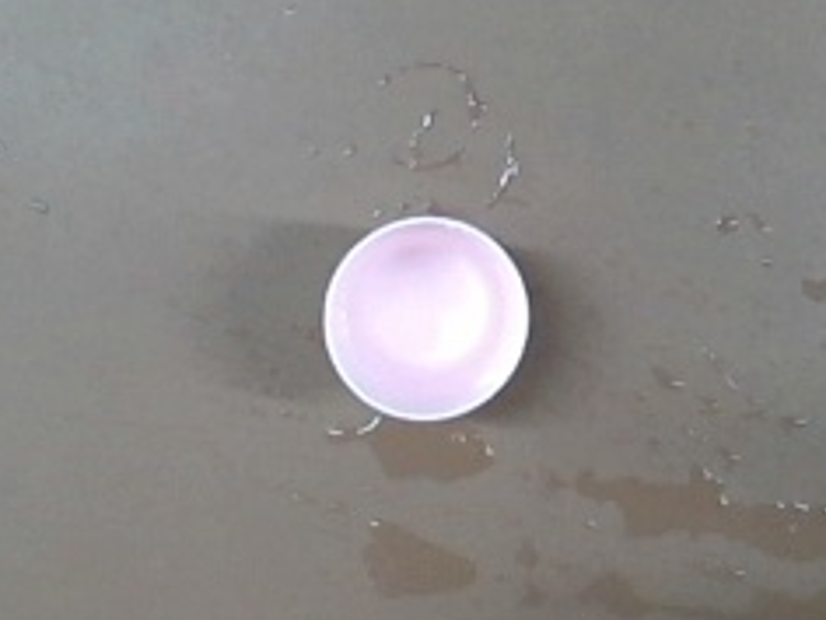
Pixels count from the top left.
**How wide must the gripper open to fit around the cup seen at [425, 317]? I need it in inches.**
About 3.2 inches across.

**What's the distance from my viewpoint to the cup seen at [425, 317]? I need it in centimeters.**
The camera is 55.6 centimeters from the cup seen at [425, 317].

